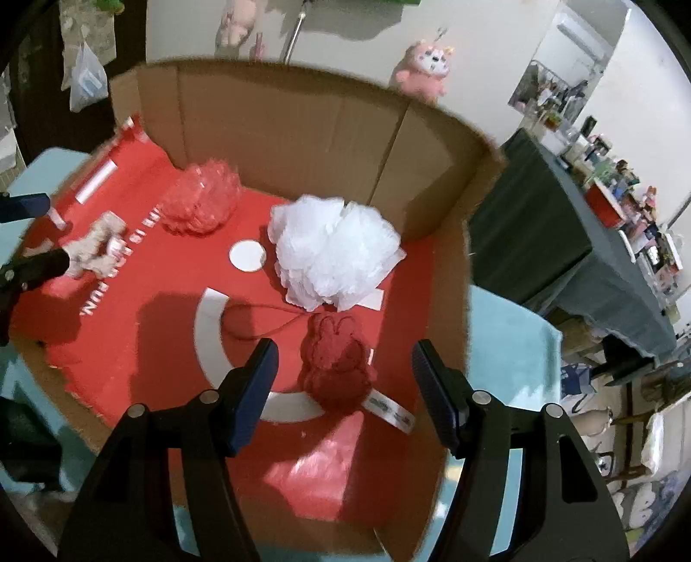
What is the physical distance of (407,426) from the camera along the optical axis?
140 mm

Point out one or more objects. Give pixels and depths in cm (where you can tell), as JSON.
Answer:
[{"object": "red foam net", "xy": [201, 199]}, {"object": "box", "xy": [302, 130], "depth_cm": 19.4}, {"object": "dark red crocheted toy", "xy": [337, 363], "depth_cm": 15.6}, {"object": "cluttered dark-covered table", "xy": [583, 225]}, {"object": "white mesh pouf", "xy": [333, 255]}]

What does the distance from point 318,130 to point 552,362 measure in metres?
0.339

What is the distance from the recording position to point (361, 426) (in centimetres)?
16.4

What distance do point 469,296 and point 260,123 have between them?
0.211 meters

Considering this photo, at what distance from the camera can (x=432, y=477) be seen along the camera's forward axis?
97 mm

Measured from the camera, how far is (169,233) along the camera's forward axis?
0.208 metres

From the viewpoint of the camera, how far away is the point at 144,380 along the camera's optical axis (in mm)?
139

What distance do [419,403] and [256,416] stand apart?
109 mm

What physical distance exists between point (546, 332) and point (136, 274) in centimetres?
43.5

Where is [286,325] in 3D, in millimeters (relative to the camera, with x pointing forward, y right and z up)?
(192, -42, -37)

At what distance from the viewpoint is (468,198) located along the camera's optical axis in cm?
18.7

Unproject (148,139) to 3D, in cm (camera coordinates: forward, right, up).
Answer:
(21.8, -22.7, 15.8)

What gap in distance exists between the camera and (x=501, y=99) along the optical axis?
699 mm

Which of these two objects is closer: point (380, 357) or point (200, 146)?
point (380, 357)

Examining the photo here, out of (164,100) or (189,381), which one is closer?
(189,381)

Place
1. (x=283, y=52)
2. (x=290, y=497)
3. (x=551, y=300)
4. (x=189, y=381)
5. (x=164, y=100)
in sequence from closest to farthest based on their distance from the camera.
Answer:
(x=290, y=497) < (x=189, y=381) < (x=164, y=100) < (x=551, y=300) < (x=283, y=52)

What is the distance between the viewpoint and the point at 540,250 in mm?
536
